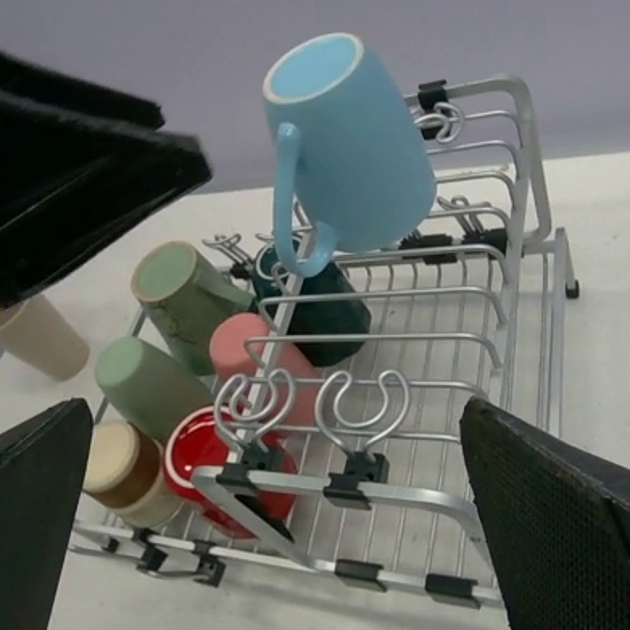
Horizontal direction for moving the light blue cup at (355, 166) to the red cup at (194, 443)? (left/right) left
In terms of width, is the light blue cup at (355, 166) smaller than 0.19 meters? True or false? true
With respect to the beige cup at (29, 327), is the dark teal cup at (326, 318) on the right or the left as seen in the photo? right
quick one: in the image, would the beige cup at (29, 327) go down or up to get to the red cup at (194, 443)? down
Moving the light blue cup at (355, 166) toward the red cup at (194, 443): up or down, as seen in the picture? down
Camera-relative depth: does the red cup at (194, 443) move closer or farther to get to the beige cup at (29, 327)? farther
